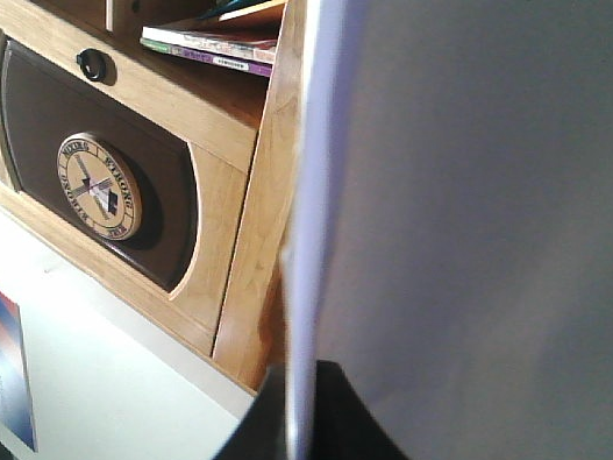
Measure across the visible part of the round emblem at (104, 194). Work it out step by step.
Real size ≈ 15.8 cm
Edge pixels: (68, 136), (130, 235)
Size in the image = sqrt((130 - 68)^2 + (235 - 136)^2) = 117 px
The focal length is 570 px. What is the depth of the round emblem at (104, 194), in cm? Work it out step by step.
Distance = focal length * real size / size in the image = 570 * 15.8 / 117 = 77.0 cm
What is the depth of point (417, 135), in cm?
26.6
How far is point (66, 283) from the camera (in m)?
1.020
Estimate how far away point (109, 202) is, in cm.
81.4
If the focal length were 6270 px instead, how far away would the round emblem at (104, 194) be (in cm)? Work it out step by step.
Distance = focal length * real size / size in the image = 6270 * 15.8 / 117 = 846.7 cm
